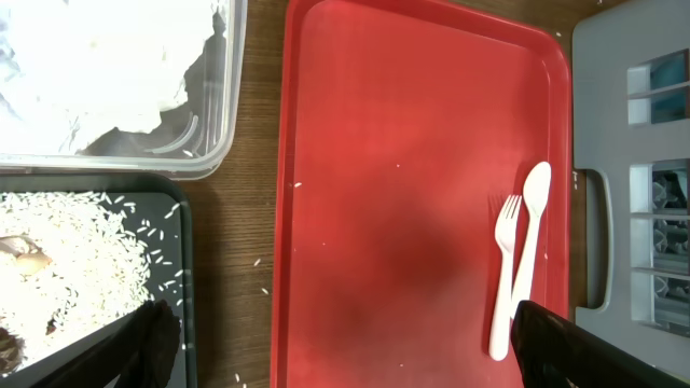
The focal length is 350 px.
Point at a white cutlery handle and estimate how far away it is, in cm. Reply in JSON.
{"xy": [499, 337], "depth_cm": 32.9}
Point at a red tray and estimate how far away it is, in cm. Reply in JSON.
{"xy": [425, 119], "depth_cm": 31.5}
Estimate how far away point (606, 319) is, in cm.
35.4
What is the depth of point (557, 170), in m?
0.365
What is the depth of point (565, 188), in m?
0.364
